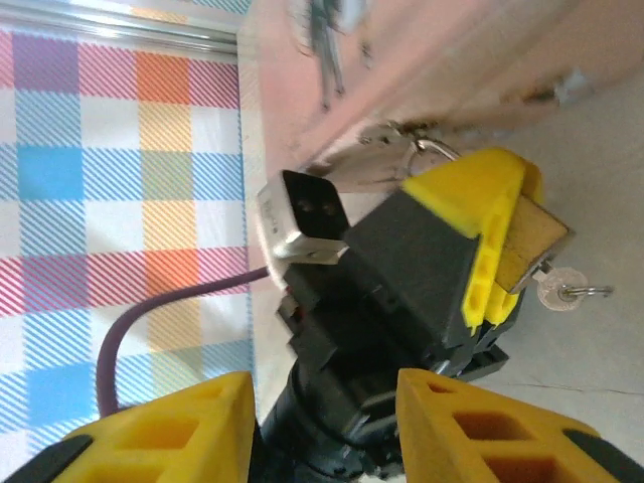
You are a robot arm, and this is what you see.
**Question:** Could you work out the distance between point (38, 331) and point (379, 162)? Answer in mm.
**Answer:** 640 mm

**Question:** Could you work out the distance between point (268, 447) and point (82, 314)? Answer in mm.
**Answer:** 578 mm

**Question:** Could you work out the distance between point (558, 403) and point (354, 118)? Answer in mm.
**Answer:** 156 mm

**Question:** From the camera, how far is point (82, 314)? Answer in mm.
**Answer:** 635 mm

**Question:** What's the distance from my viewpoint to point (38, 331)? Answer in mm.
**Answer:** 609 mm

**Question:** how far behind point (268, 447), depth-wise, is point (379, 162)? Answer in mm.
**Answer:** 28 mm

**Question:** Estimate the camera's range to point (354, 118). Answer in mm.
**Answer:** 163 mm

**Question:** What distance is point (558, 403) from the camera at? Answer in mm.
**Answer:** 177 mm

